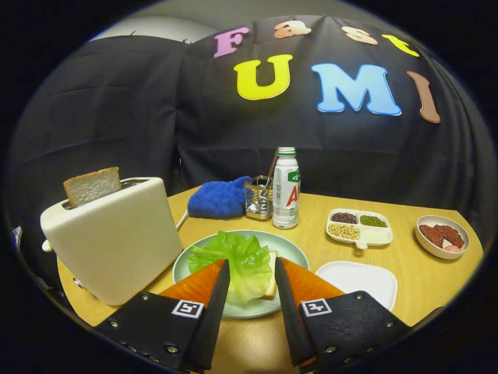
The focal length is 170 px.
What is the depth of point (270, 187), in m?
0.420
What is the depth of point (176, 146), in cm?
102.1
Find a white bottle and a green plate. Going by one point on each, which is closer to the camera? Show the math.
White bottle: pixel (287, 172), depth ≈ 34.7 cm
Green plate: pixel (260, 307), depth ≈ 16.6 cm
Compare the depths: 16.6 < 34.7
Answer: green plate
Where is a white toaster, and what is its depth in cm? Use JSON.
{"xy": [112, 237], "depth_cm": 14.7}
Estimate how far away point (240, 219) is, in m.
0.453
